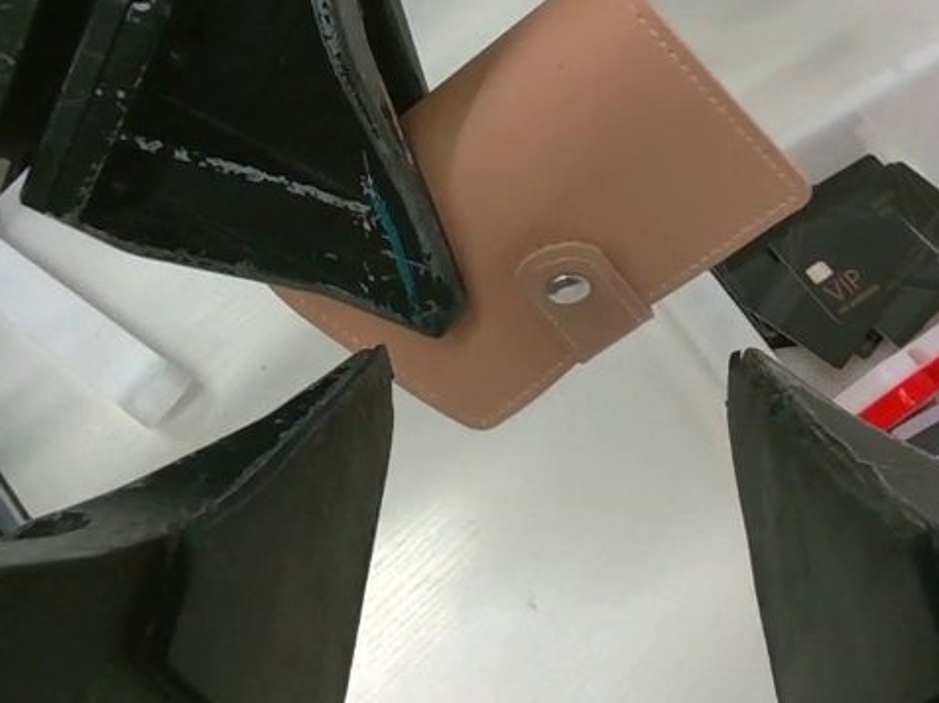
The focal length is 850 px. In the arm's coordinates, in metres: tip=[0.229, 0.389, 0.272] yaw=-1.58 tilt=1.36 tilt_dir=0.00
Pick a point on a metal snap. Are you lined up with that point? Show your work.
Metal snap: at (569, 288)
Spot straight below the gripper: (574, 567)
Error right in the image ≈ 0.002 m
Error up in the image ≈ 0.029 m
Image right, in the arm's axes = (cos(yaw), sin(yaw)) = (cos(-1.58), sin(-1.58)) = (-0.009, -1.000)
Image up, in the arm's axes = (-sin(yaw), cos(yaw)) = (1.000, -0.009)
Move = error right * image right + error up * image up = 0.002 * (-0.009, -1.000) + 0.029 * (1.000, -0.009) = (0.029, -0.002) m
Target = tip + move = (0.229, 0.389) + (0.029, -0.002) = (0.258, 0.387) m
Length of the move = sqrt(0.029^2 + (-0.002)^2) = 0.029 m
Lined up (within 0.02 m)? 0.029 >= 0.02, so no
